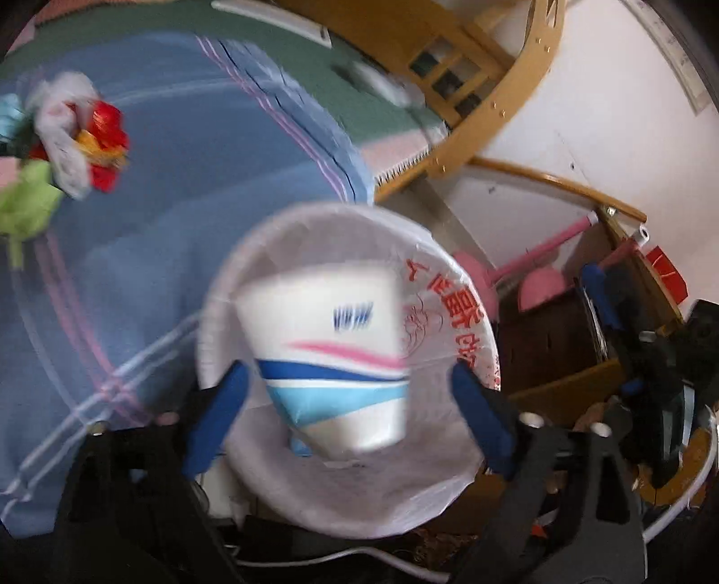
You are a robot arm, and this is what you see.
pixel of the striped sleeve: Striped sleeve not visible.
